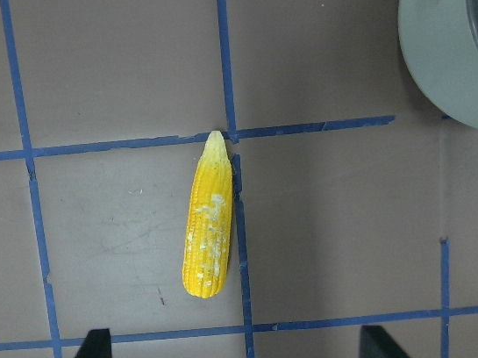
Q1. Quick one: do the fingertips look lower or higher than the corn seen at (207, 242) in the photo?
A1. In the photo, the fingertips appear lower than the corn seen at (207, 242).

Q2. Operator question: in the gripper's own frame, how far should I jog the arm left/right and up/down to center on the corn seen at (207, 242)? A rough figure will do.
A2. The gripper should go 0.01m left and 0.03m down.

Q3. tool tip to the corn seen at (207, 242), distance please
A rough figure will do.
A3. Around 0.28m, I'd say.

